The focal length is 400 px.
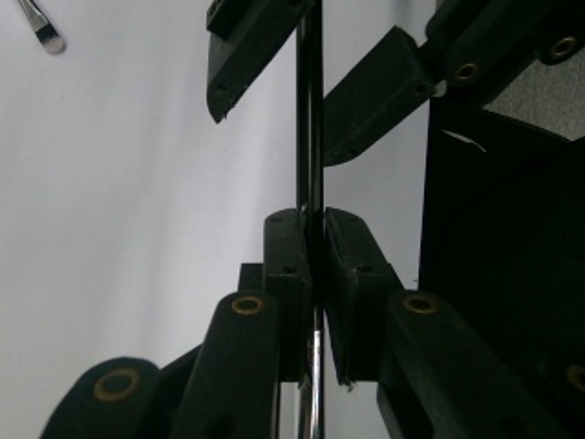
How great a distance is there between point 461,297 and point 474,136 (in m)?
0.252

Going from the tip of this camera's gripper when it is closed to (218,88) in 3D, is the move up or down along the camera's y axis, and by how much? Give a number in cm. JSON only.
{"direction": "up", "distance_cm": 4.0}

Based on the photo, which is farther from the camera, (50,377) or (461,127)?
(461,127)

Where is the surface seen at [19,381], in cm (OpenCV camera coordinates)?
(-12.1, 7.2, 16.8)

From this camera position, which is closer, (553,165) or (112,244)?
(112,244)

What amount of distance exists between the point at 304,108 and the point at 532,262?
0.235 m

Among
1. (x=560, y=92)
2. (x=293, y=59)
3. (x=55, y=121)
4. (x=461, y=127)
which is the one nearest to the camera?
(x=55, y=121)

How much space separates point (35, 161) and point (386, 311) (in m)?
0.188

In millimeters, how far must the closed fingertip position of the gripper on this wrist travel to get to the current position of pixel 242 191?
97

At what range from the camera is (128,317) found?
0.596ft

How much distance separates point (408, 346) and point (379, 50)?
87 millimetres

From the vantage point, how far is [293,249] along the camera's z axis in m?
0.086

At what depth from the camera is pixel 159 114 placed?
0.203 m

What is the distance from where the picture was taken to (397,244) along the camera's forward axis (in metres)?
0.213

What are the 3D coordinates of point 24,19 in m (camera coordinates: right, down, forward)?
(-0.141, -0.105, 0.199)

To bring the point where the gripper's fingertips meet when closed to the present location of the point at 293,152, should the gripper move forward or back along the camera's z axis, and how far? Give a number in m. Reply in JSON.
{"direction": "forward", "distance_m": 0.099}

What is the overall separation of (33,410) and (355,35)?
25.2cm

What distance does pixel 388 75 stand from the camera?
4.37 inches

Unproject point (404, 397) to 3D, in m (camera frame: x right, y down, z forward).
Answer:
(0.019, 0.031, 0.069)

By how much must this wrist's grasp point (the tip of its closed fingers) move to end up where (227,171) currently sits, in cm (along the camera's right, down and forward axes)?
(-3.7, -3.3, 9.0)

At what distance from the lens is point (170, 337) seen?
18.4 centimetres

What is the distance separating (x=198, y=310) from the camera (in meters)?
0.188

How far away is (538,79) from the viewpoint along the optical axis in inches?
42.69

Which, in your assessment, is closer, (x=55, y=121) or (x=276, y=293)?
(x=276, y=293)

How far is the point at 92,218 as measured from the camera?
7.36 inches

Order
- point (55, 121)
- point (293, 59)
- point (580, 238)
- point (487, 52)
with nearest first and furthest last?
1. point (487, 52)
2. point (55, 121)
3. point (293, 59)
4. point (580, 238)

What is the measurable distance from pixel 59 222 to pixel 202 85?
101mm
